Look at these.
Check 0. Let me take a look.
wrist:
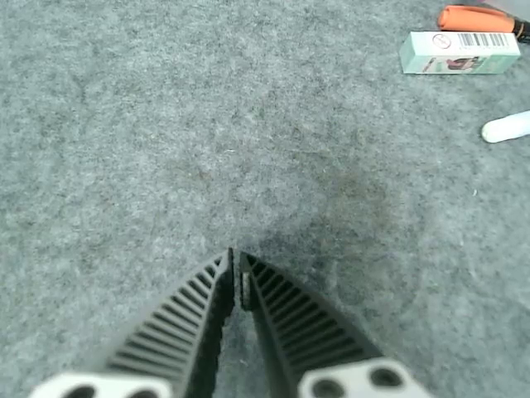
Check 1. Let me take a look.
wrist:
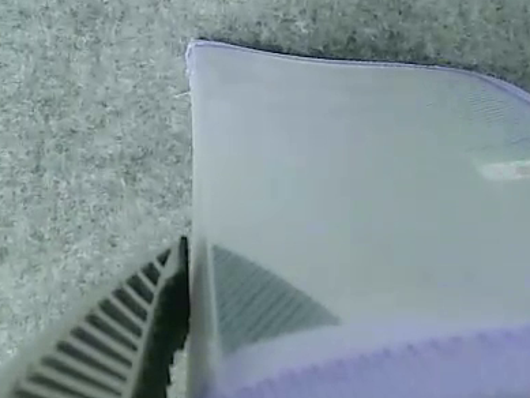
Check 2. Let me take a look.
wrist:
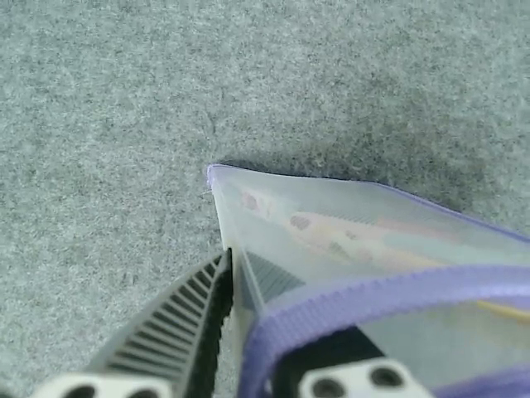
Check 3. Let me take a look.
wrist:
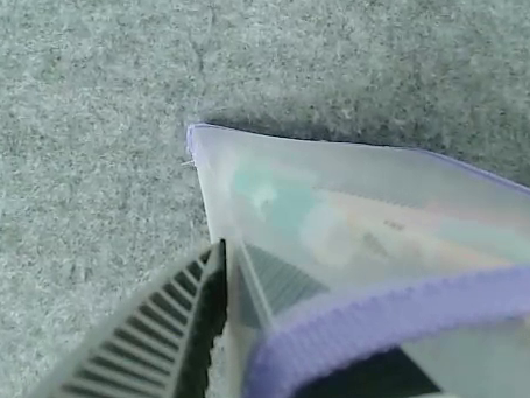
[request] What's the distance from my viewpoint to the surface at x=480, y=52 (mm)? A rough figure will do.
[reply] 296
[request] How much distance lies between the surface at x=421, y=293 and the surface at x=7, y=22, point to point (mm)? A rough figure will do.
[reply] 278
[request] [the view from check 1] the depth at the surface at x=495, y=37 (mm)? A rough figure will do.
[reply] 275
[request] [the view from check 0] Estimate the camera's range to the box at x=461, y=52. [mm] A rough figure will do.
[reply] 197
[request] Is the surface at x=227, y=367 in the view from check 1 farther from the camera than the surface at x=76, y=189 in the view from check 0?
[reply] no
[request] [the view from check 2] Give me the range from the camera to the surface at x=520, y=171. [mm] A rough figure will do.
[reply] 296
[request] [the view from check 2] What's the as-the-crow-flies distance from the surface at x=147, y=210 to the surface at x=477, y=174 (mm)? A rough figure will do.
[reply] 257
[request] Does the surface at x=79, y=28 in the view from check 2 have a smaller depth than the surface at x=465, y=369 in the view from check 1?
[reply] no
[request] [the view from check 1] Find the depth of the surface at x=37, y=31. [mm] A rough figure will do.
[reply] 261
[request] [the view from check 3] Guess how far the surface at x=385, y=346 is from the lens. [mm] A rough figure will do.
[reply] 93
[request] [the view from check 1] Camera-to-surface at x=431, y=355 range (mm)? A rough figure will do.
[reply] 92
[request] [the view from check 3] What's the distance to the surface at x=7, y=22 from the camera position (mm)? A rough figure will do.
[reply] 288
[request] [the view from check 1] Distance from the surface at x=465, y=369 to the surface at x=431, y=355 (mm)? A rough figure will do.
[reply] 5
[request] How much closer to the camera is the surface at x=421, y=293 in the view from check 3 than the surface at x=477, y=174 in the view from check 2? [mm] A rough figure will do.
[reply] 192
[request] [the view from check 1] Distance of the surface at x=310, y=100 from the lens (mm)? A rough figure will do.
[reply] 217
